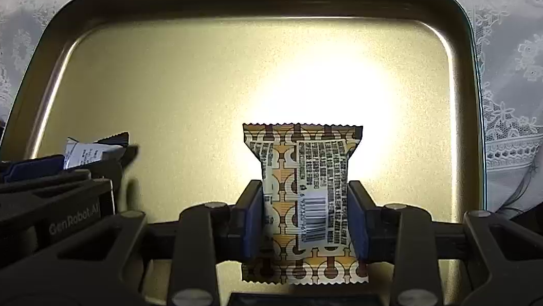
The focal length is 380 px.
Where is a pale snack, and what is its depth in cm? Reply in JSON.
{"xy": [304, 247], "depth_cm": 13.3}
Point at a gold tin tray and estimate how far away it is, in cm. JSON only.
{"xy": [173, 65], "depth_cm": 25.2}
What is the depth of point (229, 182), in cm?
21.3
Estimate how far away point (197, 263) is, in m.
0.07
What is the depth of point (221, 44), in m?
0.25
